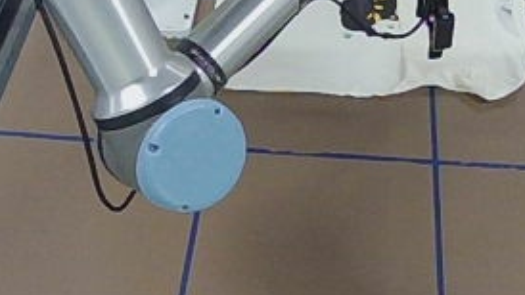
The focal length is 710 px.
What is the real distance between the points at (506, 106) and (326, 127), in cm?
33.9
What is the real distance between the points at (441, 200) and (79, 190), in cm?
60.6
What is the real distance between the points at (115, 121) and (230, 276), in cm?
47.8
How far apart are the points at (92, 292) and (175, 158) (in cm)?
49.5
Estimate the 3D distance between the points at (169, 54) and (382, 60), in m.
0.735
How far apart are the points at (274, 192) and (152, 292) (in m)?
0.259
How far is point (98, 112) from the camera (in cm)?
69.5
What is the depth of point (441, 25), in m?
1.011
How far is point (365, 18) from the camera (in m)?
1.430
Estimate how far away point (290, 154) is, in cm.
124.3
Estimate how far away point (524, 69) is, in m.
1.349
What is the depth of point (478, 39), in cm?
139.8
